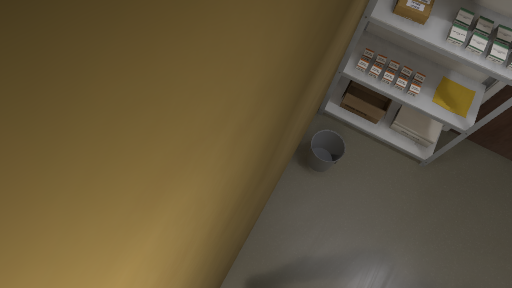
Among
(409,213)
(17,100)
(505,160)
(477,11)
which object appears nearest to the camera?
(17,100)

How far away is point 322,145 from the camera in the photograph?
2.718m

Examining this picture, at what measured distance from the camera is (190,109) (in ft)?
0.937

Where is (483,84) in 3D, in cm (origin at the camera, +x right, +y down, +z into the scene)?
(148.2, -38.7, 235.8)

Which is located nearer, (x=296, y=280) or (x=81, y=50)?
(x=81, y=50)

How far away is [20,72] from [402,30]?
78.49 inches

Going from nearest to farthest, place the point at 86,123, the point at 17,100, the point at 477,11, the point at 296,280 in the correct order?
the point at 17,100
the point at 86,123
the point at 477,11
the point at 296,280

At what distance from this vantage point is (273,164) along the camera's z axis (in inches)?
54.14

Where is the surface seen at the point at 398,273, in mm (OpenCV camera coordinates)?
(955, 868, 2427)

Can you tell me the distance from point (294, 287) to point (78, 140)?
239.3cm

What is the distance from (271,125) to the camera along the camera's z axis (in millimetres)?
776

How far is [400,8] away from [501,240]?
1848 mm

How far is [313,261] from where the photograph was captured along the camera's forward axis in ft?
7.945

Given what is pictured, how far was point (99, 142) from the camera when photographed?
188mm

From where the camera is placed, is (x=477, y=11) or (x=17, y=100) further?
(x=477, y=11)

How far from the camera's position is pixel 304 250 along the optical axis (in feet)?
8.026

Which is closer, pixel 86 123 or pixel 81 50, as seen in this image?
pixel 81 50

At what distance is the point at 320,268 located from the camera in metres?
2.407

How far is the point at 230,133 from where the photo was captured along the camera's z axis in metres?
0.455

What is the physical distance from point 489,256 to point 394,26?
70.19 inches

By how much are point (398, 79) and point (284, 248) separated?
4.342 ft

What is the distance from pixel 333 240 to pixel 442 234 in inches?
30.96

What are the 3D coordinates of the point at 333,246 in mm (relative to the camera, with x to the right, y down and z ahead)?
(529, 699, 2470)
